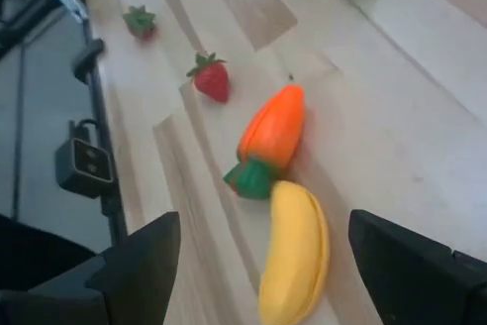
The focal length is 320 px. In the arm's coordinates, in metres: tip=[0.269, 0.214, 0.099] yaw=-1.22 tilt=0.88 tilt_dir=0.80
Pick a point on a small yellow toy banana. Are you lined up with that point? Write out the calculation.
Small yellow toy banana: pixel (294, 275)
Spot straight below the gripper: (330, 258)
Gap right in the picture ~ -0.018 m
Gap up in the picture ~ -0.011 m
Picture right, in the arm's axes = (cos(yaw), sin(yaw)) = (cos(-1.22), sin(-1.22)) = (0.344, -0.939)
Picture up, in the arm's axes = (-sin(yaw), cos(yaw)) = (0.939, 0.344)
Move = gap right * picture right + gap up * picture up = -0.018 * (0.344, -0.939) + (-0.011) * (0.939, 0.344) = (-0.017, 0.013) m
Goal = tip + move = (0.269, 0.214) + (-0.017, 0.013) = (0.252, 0.227) m
Distance to move = sqrt((-0.017)**2 + 0.013**2) = 0.021 m
Lined up (within 0.02 m)? 0.021 >= 0.02, so no
